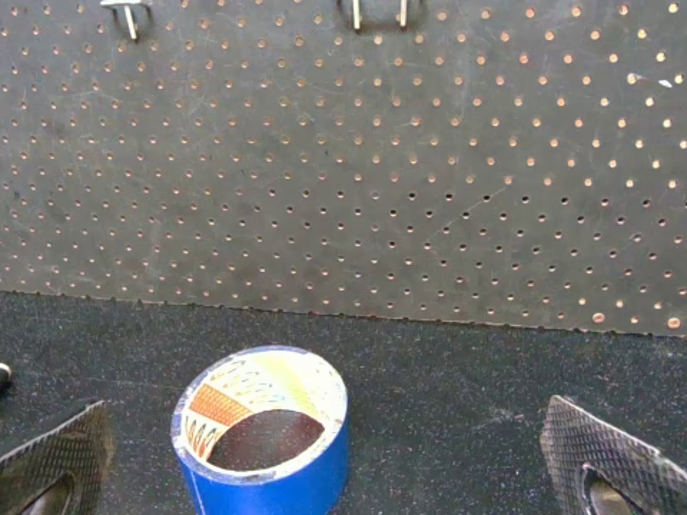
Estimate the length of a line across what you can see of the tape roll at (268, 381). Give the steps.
Actual size ≈ 8.6 cm
Opposite edges: (171, 430), (347, 430)
Size in the image = 347 − 171 = 176 px
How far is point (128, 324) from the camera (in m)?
0.393
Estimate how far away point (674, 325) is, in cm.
34.1
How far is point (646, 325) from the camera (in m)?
0.345
